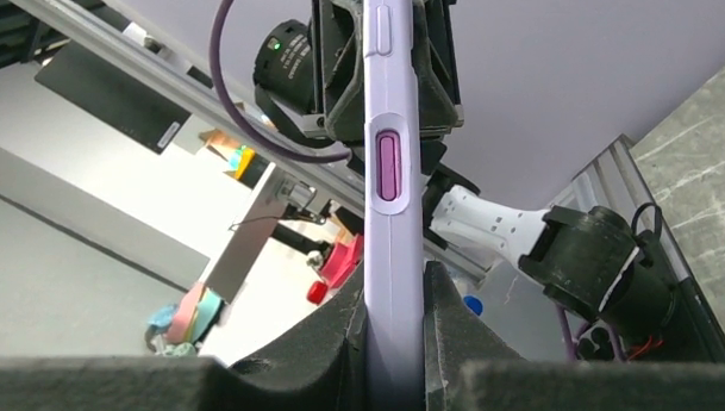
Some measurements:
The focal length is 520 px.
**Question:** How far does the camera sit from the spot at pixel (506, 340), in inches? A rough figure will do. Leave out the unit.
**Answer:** 25

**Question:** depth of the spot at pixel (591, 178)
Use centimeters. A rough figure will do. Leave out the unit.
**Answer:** 68

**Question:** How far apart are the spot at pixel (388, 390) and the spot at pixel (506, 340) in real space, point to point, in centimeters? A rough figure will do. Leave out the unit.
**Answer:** 59

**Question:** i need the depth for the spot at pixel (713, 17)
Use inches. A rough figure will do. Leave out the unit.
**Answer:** 22

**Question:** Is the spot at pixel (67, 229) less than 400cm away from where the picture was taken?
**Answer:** Yes

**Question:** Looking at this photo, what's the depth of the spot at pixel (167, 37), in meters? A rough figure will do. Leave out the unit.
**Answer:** 0.76

